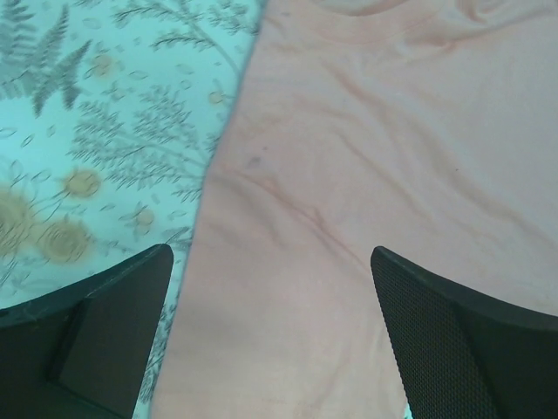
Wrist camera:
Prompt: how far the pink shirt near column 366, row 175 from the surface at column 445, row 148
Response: 77 mm.

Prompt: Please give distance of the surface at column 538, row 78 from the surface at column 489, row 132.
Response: 79 mm.

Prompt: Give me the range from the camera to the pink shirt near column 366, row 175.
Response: 267 mm.

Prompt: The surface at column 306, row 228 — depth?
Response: 253 mm.

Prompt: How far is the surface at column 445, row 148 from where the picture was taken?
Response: 285 mm.

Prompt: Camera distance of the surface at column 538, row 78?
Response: 312 mm.

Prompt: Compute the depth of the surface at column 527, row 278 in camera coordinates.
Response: 294 mm.

